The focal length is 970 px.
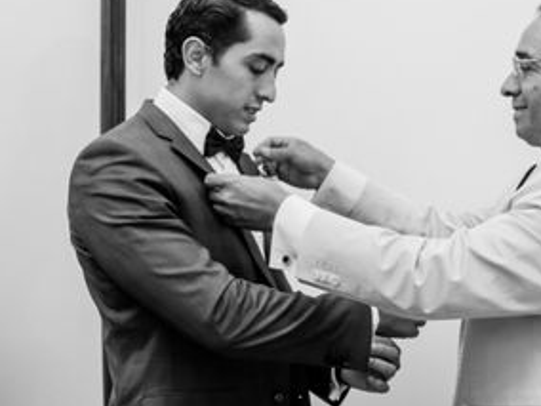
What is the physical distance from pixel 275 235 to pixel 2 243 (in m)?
0.91

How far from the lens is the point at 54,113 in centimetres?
263

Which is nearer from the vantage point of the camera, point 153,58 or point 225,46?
point 225,46

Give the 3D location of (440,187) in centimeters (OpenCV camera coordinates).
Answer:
(47, -4, 266)

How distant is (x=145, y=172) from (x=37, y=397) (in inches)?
44.0

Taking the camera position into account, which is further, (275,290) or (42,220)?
(42,220)

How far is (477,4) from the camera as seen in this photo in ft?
8.57

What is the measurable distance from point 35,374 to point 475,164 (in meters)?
1.27

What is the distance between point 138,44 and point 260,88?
126 cm

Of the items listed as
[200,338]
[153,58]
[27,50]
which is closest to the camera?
[200,338]

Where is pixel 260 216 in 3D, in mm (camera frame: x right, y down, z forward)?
(-17, 23, 1758)

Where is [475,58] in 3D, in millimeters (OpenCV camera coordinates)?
(563, -400, 2621)

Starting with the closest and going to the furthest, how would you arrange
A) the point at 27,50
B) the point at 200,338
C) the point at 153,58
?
1. the point at 200,338
2. the point at 27,50
3. the point at 153,58

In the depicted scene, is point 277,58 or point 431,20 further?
point 431,20

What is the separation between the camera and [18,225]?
245cm

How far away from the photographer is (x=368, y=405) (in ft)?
9.06

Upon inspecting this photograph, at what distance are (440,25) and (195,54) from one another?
1.05m

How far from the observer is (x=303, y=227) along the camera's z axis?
1715 millimetres

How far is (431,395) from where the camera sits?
106 inches

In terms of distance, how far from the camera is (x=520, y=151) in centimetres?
257

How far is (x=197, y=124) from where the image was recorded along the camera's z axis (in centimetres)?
183

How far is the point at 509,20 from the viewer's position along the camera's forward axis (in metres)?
2.58

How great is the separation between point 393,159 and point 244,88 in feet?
3.20
